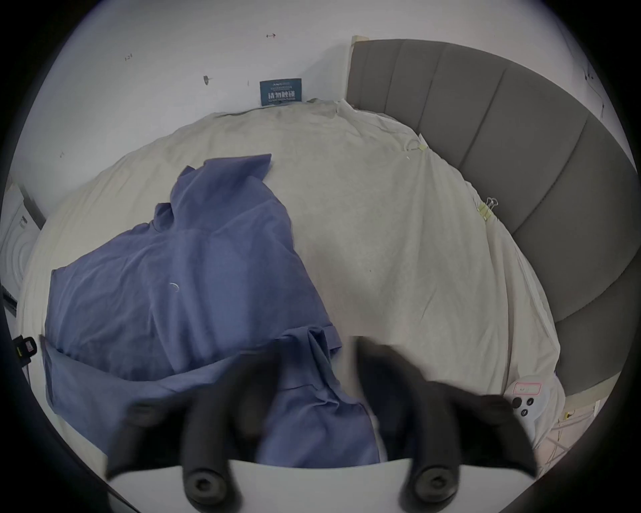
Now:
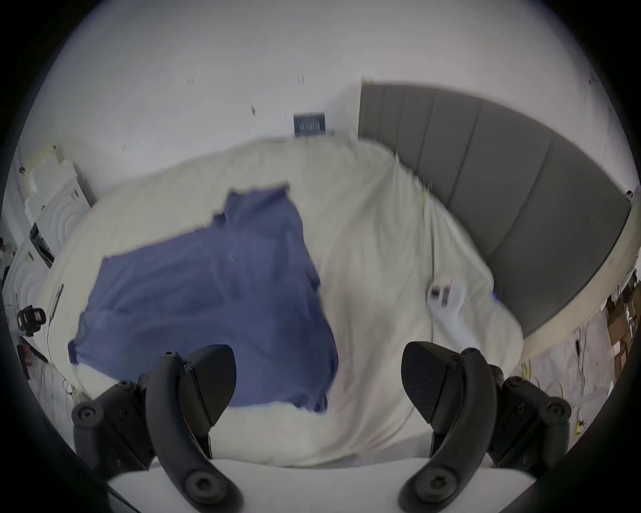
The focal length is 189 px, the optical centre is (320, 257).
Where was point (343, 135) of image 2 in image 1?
[328, 103]
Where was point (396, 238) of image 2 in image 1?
[470, 305]
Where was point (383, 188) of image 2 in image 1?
[423, 191]
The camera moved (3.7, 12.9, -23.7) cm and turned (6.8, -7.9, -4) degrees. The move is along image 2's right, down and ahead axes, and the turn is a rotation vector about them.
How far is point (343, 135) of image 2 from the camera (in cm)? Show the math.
In image 1: (328, 103)
Lens distortion: too large to triangulate
Depth ≈ 100.0 cm
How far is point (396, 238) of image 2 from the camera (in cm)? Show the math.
In image 1: (470, 305)
Lens distortion: too large to triangulate
Depth ≈ 38.0 cm
